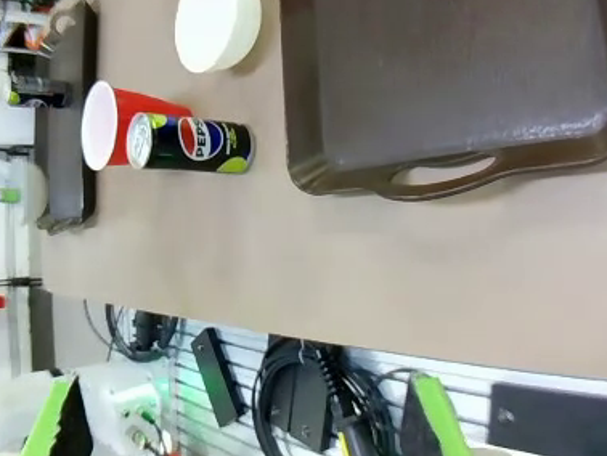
Operator: What would a ruler say the can @ (159, 140) is, lengthwise?
Robot: Roughly 12.5 centimetres at its longest.
Operator: How far is the tray @ (448, 31) away from the white bowl @ (220, 7)?
Robot: Around 23.8 centimetres, point to point.
Operator: What gripper opening do I need for the can @ (159, 140)?
Robot: Roughly 4.8 centimetres.
Operator: Tell me the distance from the viewpoint to the tray @ (448, 31).
Robot: I'd estimate 37.5 centimetres.
